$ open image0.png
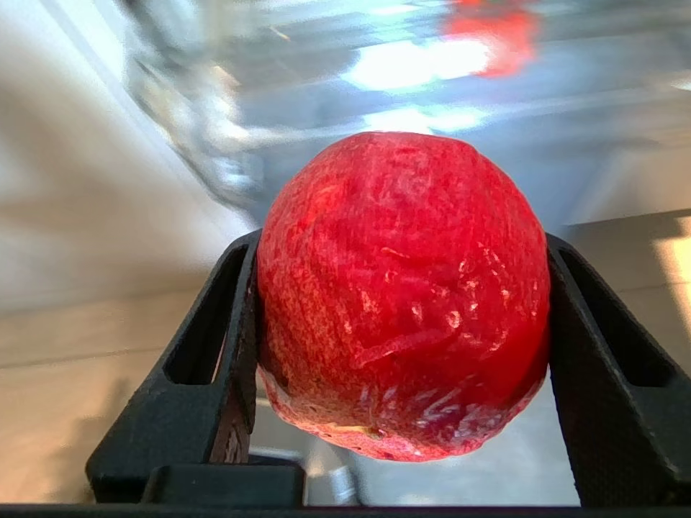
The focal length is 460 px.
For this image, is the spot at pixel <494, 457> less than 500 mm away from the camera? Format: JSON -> {"answer": false}
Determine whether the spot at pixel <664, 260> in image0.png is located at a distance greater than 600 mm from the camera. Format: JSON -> {"answer": true}
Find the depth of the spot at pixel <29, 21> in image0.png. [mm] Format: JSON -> {"answer_mm": 515}
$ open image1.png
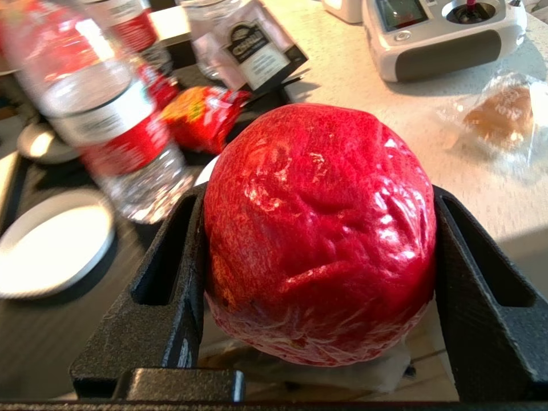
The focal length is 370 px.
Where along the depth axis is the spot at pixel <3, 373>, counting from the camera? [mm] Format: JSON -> {"answer_mm": 281}
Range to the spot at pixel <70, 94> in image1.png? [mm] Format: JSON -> {"answer_mm": 240}
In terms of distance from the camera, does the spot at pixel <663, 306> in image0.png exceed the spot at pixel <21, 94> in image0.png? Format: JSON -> {"answer": true}
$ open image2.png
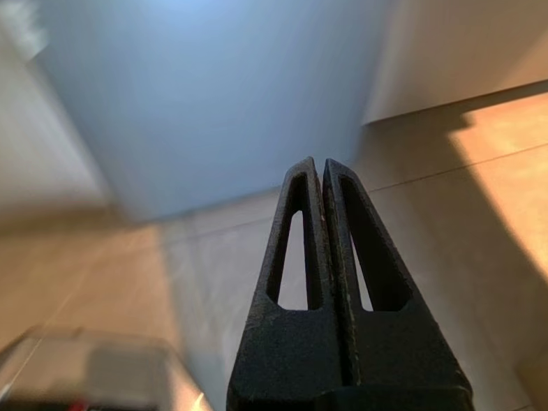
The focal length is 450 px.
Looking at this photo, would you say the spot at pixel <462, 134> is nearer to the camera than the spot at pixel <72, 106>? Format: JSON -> {"answer": false}
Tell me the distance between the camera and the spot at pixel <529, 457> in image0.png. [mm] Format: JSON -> {"answer_mm": 1054}
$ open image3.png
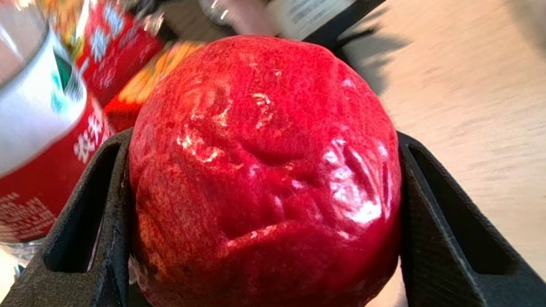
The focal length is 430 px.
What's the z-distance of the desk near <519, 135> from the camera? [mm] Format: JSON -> {"answer_mm": 233}
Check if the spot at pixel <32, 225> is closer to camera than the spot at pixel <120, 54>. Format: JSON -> {"answer": true}
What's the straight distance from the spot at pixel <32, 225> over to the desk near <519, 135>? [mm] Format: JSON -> {"answer_mm": 231}
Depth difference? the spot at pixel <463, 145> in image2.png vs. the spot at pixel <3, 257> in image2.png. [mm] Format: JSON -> {"answer_mm": 187}
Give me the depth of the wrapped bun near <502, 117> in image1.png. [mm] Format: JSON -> {"answer_mm": 318}
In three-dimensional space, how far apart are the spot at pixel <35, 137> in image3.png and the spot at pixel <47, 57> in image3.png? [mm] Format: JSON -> {"answer_mm": 27}
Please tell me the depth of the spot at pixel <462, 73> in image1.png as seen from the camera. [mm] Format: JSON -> {"answer_mm": 395}
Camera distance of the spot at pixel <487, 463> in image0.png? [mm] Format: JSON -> {"answer_mm": 1061}
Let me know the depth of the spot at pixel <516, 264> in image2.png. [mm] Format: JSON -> {"answer_mm": 1166}
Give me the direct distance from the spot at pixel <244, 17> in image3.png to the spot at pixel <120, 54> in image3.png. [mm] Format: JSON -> {"answer_mm": 82}
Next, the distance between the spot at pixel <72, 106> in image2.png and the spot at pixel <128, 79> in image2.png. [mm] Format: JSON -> {"answer_mm": 107}
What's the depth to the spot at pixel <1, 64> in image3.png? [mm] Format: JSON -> {"answer_mm": 123}
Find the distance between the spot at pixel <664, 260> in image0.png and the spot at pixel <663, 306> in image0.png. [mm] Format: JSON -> {"answer_mm": 129}
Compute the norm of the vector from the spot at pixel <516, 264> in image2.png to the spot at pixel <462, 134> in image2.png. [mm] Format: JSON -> {"answer_mm": 429}
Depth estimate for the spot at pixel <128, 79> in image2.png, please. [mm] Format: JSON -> {"answer_mm": 745}
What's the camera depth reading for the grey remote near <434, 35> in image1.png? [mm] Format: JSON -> {"answer_mm": 369}
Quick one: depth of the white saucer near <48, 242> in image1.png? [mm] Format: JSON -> {"answer_mm": 350}
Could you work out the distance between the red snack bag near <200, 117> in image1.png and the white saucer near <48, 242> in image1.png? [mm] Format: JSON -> {"answer_mm": 184}
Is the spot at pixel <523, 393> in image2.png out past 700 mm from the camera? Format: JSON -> {"answer": true}
